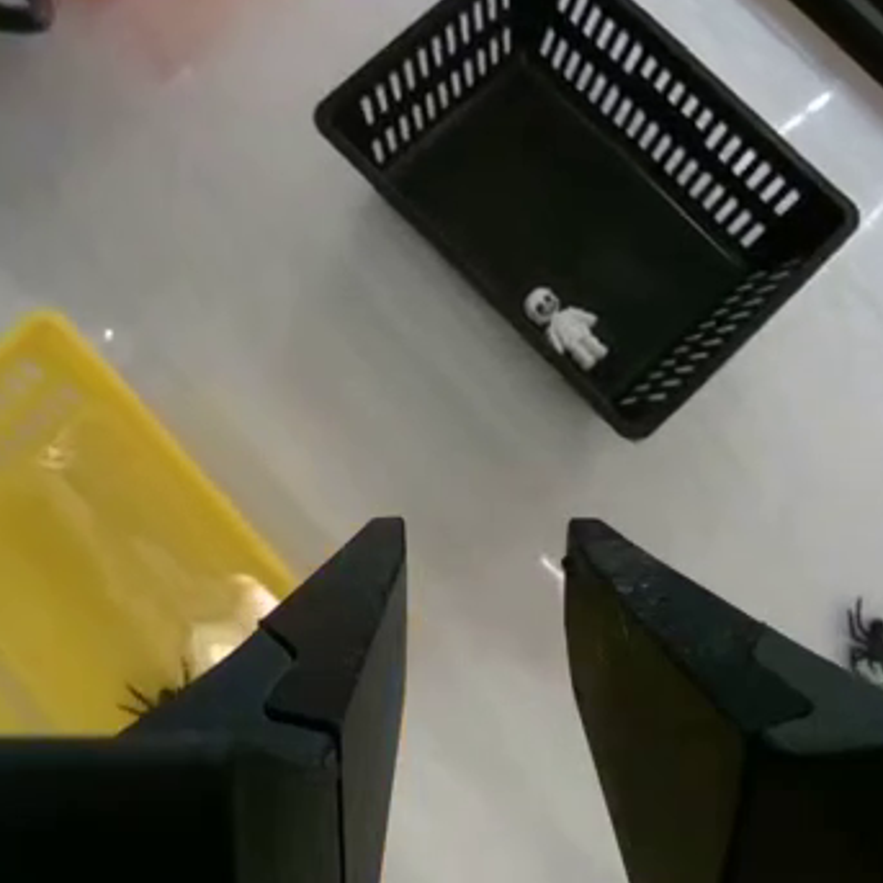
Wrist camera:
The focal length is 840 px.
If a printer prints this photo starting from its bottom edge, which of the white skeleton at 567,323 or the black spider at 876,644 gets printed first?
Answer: the black spider
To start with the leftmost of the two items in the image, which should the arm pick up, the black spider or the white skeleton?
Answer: the white skeleton
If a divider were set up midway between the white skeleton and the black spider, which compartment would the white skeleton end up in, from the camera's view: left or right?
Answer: left
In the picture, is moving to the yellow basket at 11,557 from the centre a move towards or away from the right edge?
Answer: away from
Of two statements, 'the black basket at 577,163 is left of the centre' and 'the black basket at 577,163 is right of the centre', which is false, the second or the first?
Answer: the first
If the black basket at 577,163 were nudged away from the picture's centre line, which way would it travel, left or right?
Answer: right
